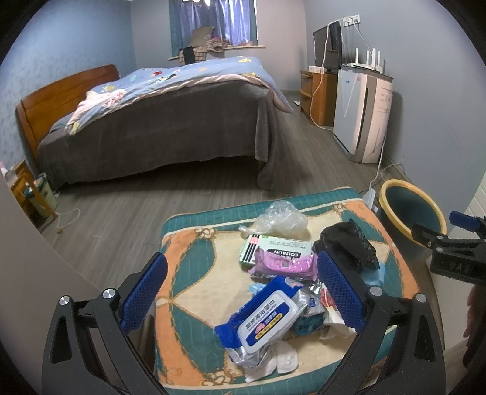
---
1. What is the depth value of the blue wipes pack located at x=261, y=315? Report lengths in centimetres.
~22.9 centimetres
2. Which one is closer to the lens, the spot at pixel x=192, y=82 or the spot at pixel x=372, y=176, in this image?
the spot at pixel x=192, y=82
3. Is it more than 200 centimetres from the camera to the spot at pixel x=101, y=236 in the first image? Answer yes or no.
no
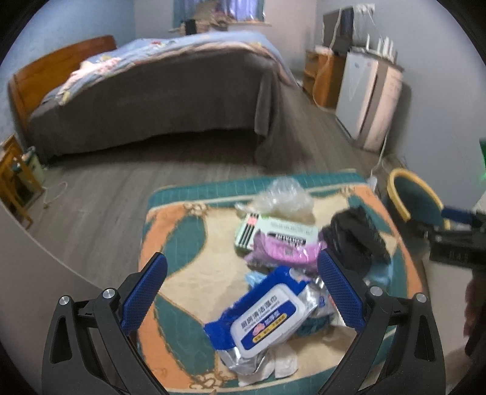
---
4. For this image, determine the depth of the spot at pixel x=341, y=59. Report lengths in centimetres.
~102.0 centimetres
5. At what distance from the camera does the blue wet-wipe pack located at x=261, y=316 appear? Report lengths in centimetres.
~19.1 centimetres
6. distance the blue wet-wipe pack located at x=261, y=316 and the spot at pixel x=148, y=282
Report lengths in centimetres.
~16.1 centimetres
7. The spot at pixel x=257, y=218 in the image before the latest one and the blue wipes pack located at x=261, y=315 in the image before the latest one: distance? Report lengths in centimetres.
~20.2 centimetres
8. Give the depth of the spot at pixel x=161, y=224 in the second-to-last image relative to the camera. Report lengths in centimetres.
~74.4 centimetres
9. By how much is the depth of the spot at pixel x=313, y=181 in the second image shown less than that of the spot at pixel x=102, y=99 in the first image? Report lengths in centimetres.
42.2 centimetres
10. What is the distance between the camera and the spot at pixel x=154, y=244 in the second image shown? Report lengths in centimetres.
~29.5 centimetres
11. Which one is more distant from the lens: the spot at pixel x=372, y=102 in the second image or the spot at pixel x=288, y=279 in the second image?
the spot at pixel x=372, y=102 in the second image
